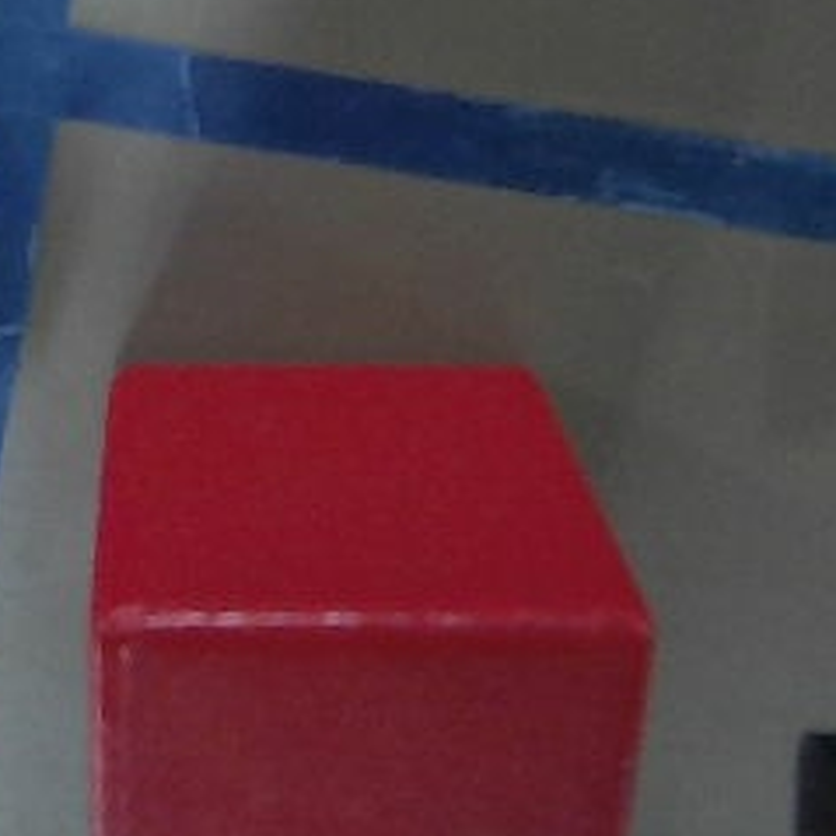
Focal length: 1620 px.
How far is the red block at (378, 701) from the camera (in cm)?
14.3
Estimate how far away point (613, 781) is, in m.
0.146
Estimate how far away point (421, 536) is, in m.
0.155
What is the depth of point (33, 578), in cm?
19.9
